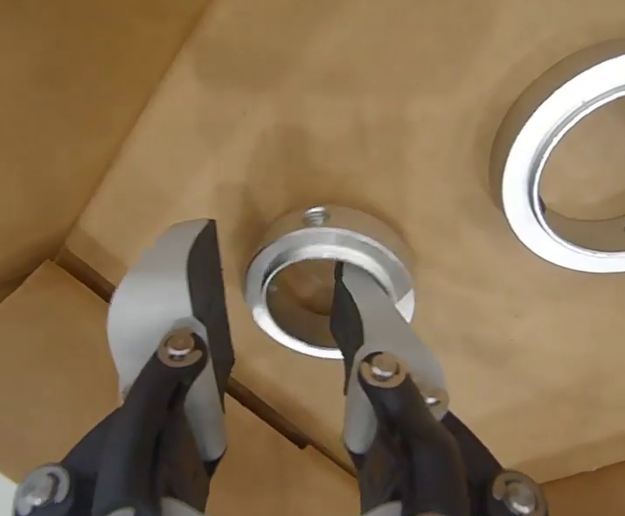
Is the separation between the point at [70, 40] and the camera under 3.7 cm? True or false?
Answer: false
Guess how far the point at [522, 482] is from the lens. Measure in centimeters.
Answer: It's roughly 7.8 cm from the lens.
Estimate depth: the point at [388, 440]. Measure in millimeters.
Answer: Roughly 79 mm from the viewpoint.
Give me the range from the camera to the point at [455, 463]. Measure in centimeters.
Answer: Its depth is about 7.4 cm.
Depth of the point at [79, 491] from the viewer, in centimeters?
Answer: 6.9 cm.
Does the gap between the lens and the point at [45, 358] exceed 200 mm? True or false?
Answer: false
